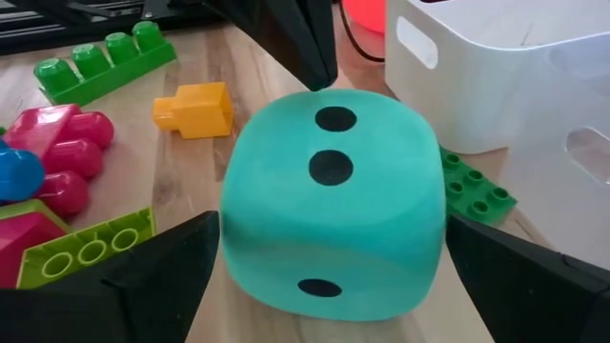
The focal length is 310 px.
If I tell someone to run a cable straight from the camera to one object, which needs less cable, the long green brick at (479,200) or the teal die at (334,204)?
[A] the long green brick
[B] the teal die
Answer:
B
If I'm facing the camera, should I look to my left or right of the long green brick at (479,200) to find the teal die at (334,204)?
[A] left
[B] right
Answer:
B
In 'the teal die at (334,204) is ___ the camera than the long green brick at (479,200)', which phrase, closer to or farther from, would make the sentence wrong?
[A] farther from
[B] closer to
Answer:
A
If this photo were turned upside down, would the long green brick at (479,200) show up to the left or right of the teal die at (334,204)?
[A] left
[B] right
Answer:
A
